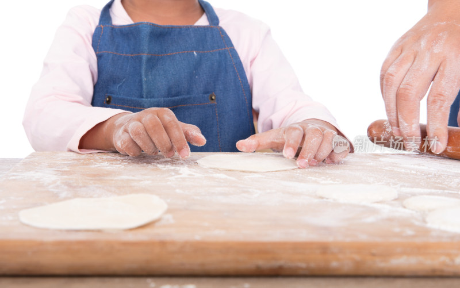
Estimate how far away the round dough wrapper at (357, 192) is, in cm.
66.2
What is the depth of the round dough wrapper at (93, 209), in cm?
61.4
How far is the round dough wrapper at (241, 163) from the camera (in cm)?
77.3
